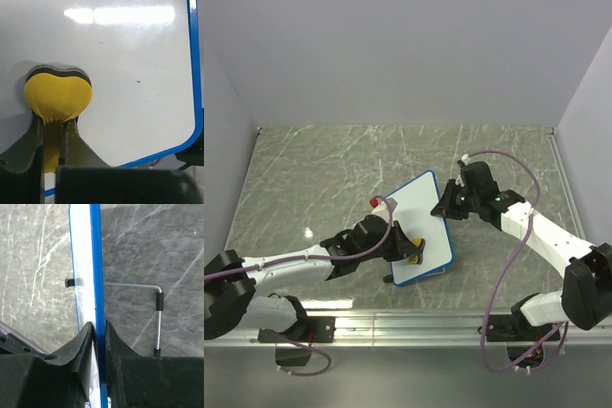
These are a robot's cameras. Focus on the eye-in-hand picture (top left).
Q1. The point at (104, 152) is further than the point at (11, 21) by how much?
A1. 5.3 cm

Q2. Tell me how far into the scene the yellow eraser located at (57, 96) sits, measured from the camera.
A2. 12.4 cm

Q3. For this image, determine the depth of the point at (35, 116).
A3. 12.9 cm

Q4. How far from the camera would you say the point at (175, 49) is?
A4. 15.1 cm

